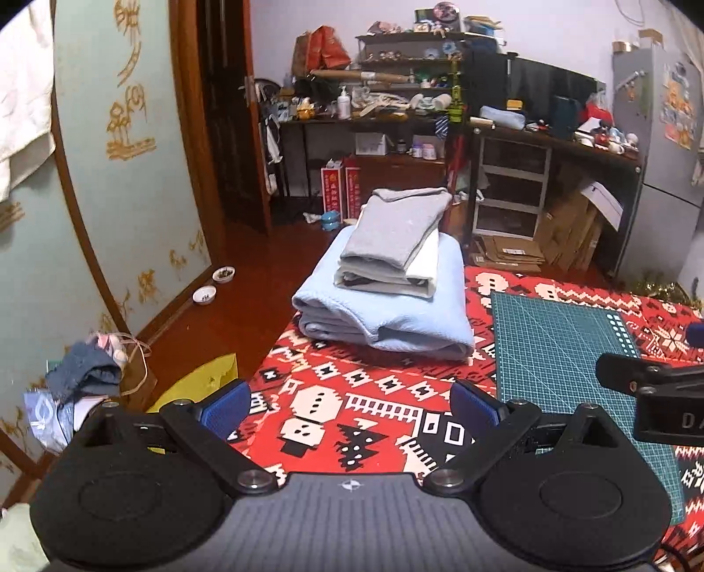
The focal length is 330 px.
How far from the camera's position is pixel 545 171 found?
160.8 centimetres

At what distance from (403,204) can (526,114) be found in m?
1.455

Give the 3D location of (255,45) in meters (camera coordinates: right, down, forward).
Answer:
(-0.691, -1.875, 1.706)

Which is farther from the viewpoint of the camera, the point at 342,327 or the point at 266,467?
the point at 342,327

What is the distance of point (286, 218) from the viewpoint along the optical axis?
89.09 inches

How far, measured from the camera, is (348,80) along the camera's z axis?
164.2 cm

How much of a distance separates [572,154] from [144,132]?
2.198 meters

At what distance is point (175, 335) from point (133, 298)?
260 mm

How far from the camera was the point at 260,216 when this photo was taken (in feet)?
6.712

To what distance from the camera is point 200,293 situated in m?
1.493

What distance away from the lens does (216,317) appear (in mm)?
1406

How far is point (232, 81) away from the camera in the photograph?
5.274 ft

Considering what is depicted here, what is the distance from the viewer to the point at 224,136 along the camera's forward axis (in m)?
2.007

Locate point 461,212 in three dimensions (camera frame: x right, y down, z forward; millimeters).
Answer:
(609, -525, 1698)

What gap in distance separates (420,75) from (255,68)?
117.4 centimetres

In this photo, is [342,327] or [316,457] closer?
[316,457]

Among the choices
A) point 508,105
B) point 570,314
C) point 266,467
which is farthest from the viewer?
point 508,105

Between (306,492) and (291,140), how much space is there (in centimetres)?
250.6

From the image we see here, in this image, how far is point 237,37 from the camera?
1.379m

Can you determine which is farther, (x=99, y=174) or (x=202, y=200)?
(x=202, y=200)

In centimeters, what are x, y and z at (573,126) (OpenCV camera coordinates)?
(111.5, -90.9, 117.5)

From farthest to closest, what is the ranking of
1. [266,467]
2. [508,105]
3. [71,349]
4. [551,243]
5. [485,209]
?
[485,209] > [551,243] > [508,105] > [71,349] > [266,467]

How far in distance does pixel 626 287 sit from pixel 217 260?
228.6 cm
